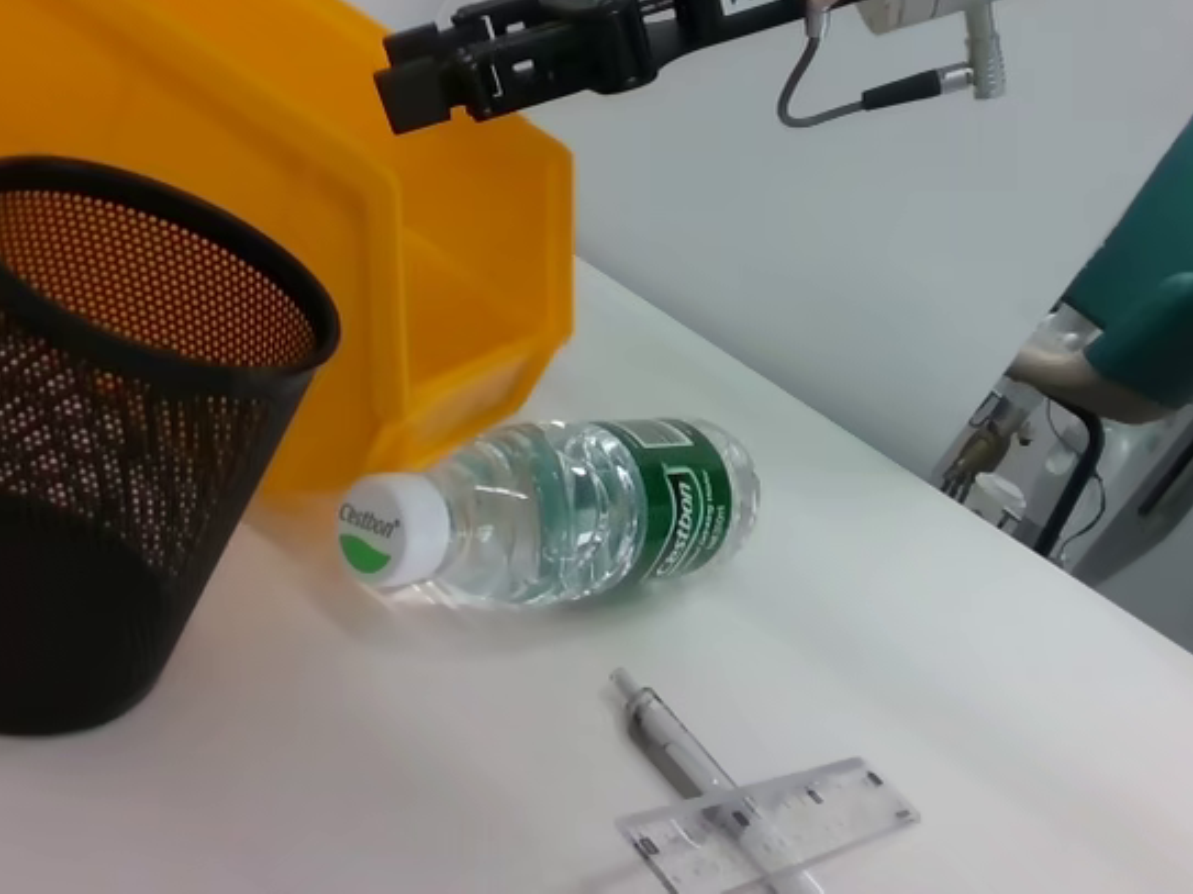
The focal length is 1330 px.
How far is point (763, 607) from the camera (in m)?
0.537
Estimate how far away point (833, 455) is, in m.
0.739
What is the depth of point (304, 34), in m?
0.500
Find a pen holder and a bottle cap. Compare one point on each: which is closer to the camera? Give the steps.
Pen holder: at (110, 295), depth ≈ 32.4 cm
Bottle cap: at (394, 515), depth ≈ 37.1 cm
Compare the depths: 32.4 < 37.1
Answer: pen holder
